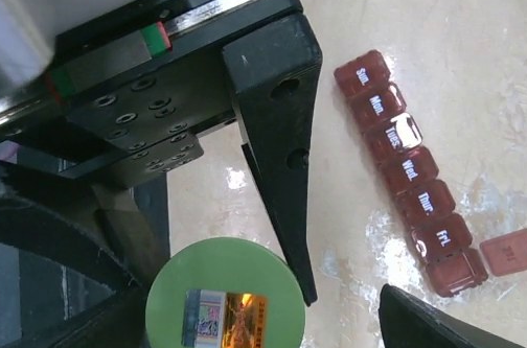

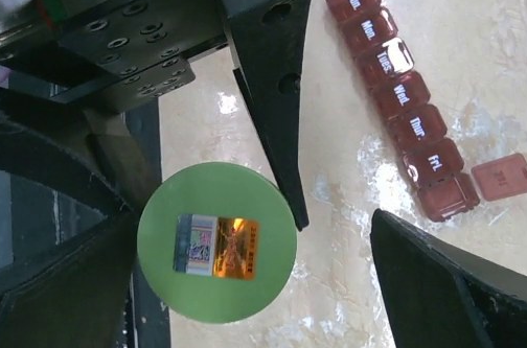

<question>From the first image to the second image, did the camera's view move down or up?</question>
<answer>down</answer>
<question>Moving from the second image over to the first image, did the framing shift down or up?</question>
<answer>up</answer>
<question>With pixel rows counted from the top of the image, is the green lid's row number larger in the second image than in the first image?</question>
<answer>no</answer>
